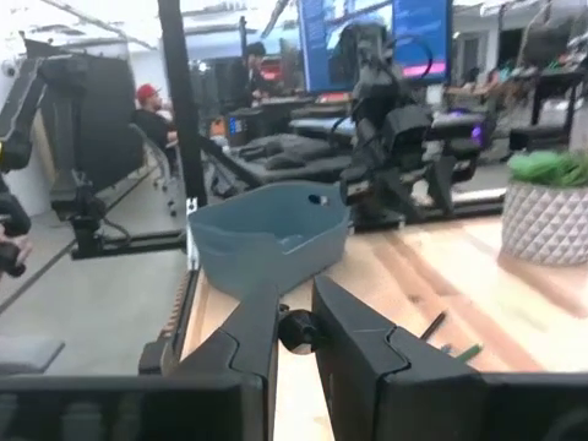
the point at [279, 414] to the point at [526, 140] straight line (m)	5.376
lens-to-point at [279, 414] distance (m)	0.400
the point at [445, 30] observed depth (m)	1.097
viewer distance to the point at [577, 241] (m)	0.653
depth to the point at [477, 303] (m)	0.578
